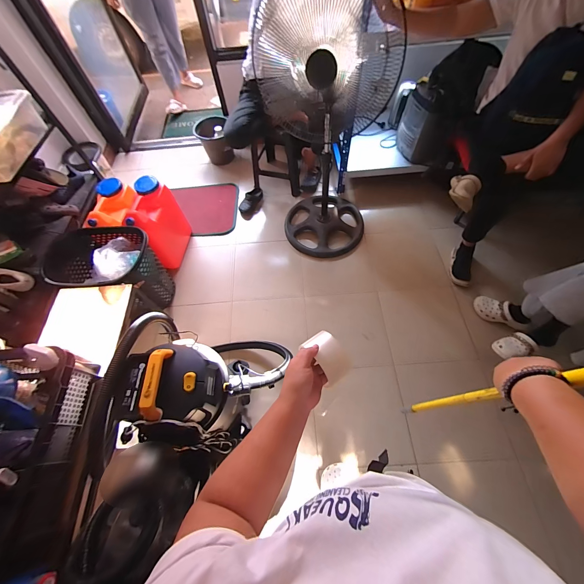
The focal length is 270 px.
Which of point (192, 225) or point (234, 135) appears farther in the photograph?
point (192, 225)

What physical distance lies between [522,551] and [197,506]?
33.7 cm

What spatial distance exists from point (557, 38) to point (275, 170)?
1513 mm

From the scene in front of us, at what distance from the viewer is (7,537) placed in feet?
1.984

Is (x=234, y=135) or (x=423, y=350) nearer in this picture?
(x=423, y=350)

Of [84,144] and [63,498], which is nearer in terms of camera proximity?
[63,498]

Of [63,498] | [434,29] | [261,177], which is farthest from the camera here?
[261,177]

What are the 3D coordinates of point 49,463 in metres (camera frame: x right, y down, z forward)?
(-0.665, 0.468, 0.742)

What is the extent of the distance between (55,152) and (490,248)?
121.77 inches

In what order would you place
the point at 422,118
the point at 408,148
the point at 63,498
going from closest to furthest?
the point at 63,498 → the point at 422,118 → the point at 408,148

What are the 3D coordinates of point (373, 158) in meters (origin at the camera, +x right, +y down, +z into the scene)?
(0.529, -0.868, 1.765)

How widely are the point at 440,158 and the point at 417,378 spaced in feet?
4.077

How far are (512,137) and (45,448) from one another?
1.864 meters

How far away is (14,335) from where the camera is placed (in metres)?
1.100

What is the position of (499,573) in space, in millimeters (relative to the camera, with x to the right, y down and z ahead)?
(150, 204, 197)

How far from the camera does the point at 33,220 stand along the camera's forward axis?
1.227 meters

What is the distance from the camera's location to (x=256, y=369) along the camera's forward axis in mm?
1342

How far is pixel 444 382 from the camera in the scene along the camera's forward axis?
124.3 centimetres

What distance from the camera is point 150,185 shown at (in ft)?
4.466

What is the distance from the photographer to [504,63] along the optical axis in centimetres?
114.1

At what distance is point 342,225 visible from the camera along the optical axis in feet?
5.397

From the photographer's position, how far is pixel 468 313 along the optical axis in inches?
53.19

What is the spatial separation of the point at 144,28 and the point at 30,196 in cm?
160.8
